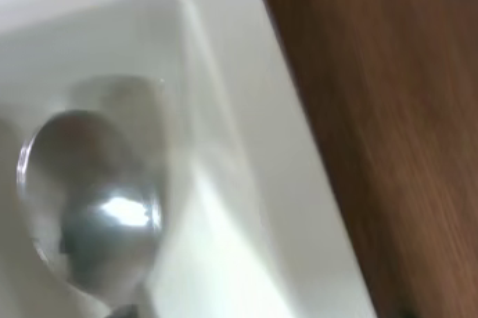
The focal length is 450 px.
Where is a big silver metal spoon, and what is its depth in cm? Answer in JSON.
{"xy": [87, 191], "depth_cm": 15.1}
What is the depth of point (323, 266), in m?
0.128
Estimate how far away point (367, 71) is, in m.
0.193
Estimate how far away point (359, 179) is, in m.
0.187
